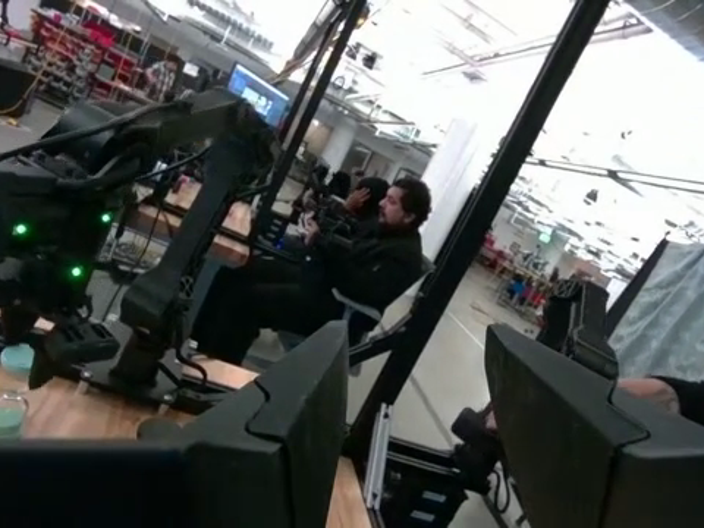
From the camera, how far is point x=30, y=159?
about 40.4cm

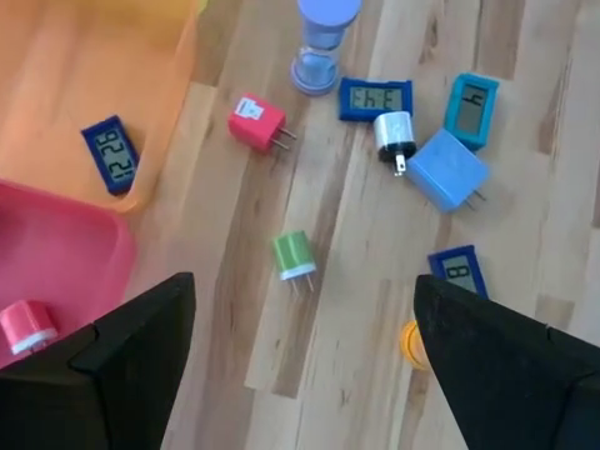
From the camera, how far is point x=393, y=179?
about 36.7cm

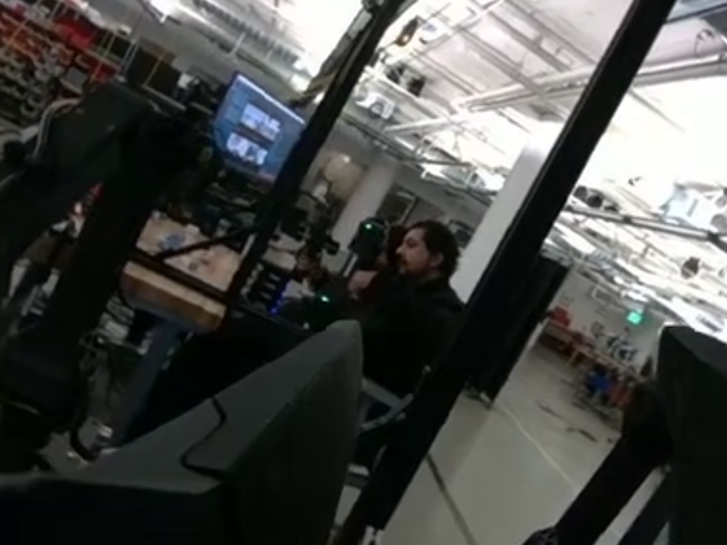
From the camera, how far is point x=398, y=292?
about 206.9cm

